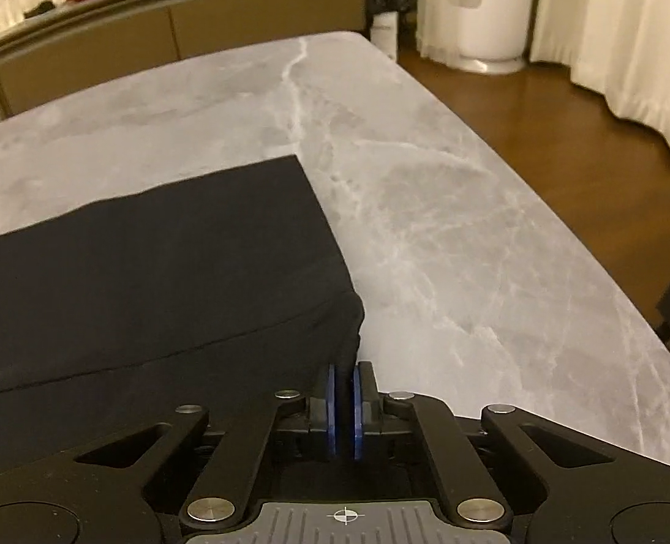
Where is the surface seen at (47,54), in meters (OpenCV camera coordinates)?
(-0.806, -0.607, 0.985)

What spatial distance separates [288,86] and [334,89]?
0.127ft

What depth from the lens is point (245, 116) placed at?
1.027ft

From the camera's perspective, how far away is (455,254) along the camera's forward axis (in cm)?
20.8

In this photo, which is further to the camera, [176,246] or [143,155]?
[143,155]

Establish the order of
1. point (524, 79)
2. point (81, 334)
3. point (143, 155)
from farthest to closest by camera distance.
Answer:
point (524, 79)
point (143, 155)
point (81, 334)

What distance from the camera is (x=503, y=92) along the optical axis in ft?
4.146

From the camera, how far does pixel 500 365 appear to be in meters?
0.168

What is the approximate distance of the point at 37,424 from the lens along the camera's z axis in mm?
136

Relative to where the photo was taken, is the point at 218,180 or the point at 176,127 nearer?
the point at 218,180

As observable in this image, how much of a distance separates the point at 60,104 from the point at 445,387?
1.452 feet

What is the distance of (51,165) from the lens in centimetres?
29.7

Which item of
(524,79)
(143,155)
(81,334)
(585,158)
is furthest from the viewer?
(524,79)

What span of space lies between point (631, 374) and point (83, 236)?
0.260 m

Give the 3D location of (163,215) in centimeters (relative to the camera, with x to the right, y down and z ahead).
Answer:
(-8.4, -2.8, 21.1)

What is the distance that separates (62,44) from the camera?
0.985m

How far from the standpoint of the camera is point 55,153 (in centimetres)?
31.0

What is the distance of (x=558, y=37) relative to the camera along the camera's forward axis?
129.6 centimetres

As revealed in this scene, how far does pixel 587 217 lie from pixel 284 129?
80.0 centimetres

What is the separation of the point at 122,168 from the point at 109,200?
50 mm

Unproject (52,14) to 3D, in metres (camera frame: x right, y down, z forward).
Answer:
(-0.799, -0.724, 0.954)

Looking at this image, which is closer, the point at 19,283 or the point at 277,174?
the point at 19,283

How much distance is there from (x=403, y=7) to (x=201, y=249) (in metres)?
1.535
